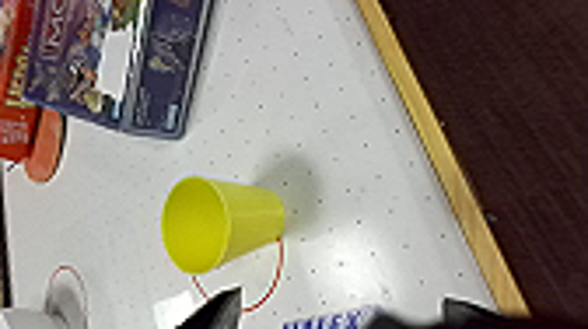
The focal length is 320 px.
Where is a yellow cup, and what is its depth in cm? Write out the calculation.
Location: (197, 236)
Edges: (162, 225), (281, 225)
Size in pixels = 281 − 162 = 119 px
Physical size ≈ 9.3 cm
Depth = focal length × physical size / size in pixels = 320 × 9.3 / 119 = 25.0 cm
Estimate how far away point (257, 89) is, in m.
0.30
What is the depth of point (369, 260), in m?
0.23
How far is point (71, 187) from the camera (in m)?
0.49
